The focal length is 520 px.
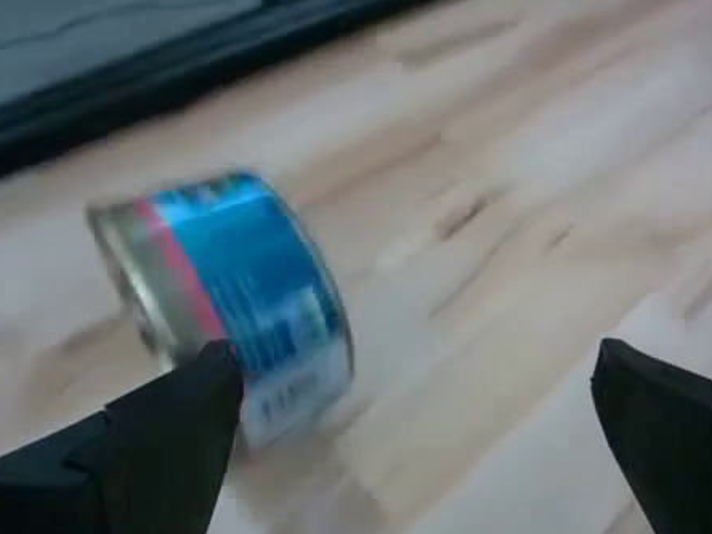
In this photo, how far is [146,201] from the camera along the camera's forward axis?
0.137m

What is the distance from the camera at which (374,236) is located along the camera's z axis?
9.29 inches

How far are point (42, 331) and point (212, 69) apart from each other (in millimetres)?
159

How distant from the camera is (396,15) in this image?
0.344 metres

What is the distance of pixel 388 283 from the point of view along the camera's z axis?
0.222 metres

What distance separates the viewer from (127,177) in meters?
0.249

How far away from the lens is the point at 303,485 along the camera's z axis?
0.172m

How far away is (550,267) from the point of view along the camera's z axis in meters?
0.231

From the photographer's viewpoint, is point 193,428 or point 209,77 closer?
point 193,428

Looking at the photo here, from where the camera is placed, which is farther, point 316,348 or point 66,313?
point 66,313

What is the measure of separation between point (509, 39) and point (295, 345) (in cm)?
28.9

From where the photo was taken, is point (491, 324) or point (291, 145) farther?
point (291, 145)

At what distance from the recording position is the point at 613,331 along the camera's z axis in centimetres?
21.3

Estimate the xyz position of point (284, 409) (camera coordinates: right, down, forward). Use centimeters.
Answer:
(-1.9, 3.7, 13.5)

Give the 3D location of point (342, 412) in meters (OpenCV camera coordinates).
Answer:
(-0.005, 0.053, 0.187)

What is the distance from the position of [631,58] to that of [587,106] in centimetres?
6.7

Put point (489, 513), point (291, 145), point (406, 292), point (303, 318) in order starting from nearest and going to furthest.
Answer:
point (303, 318), point (489, 513), point (406, 292), point (291, 145)

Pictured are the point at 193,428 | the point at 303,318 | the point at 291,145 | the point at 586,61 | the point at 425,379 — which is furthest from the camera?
the point at 586,61

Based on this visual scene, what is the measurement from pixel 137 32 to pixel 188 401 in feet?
6.650

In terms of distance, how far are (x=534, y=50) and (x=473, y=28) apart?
4.3 centimetres

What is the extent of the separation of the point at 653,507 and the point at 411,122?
0.232 meters

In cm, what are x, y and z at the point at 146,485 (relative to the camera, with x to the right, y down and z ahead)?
(-2.8, 2.9, 6.9)

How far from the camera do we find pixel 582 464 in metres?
0.180
